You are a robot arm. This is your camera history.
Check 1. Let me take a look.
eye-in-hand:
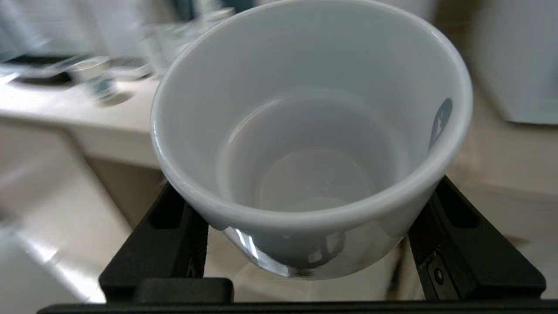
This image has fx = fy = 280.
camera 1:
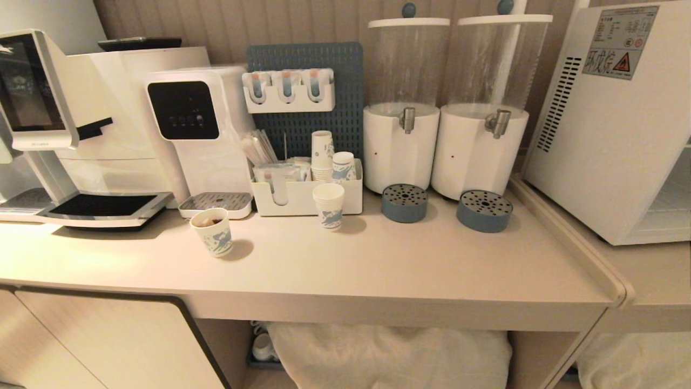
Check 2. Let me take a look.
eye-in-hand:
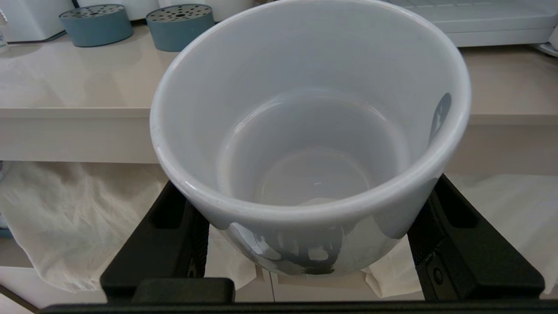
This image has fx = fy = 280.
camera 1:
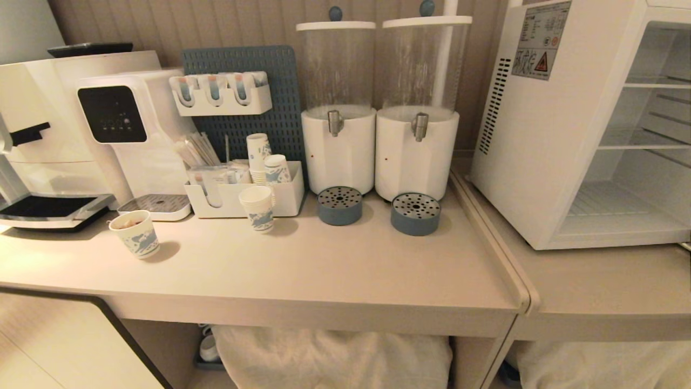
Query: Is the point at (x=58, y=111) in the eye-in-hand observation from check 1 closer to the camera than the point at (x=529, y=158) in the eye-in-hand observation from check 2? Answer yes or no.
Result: No
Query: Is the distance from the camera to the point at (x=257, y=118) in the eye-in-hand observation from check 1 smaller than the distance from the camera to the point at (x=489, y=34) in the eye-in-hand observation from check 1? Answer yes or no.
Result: Yes
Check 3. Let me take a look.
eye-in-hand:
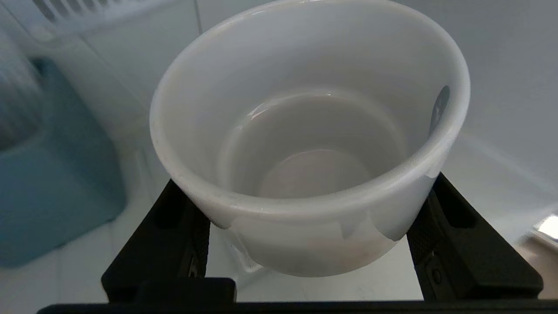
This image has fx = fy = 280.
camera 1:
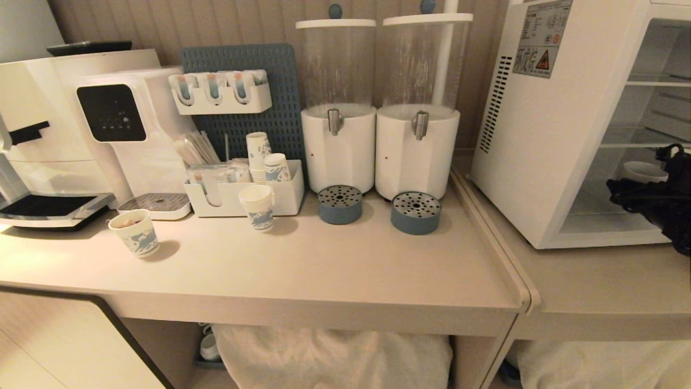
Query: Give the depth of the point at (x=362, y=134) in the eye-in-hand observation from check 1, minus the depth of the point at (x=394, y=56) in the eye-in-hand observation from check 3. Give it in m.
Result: 0.029
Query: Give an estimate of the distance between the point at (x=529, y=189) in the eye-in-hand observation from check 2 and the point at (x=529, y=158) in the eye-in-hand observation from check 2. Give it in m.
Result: 0.216
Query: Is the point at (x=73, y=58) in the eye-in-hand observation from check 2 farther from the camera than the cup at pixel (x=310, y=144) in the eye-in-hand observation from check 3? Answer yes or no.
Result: Yes
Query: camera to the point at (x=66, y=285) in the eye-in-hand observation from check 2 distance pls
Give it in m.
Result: 0.741
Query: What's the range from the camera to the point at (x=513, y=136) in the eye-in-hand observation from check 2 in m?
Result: 0.337
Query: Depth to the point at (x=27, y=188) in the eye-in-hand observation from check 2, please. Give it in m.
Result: 0.721
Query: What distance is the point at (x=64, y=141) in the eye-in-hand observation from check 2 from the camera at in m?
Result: 0.412
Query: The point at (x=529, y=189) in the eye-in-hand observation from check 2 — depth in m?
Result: 0.517
